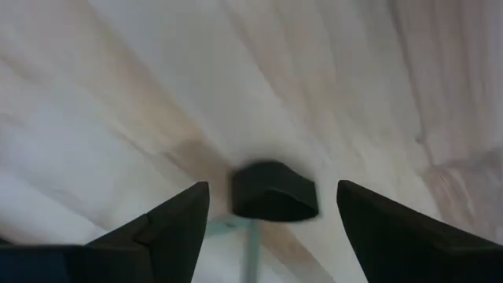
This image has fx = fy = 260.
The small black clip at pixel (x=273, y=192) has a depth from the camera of 5 inches.
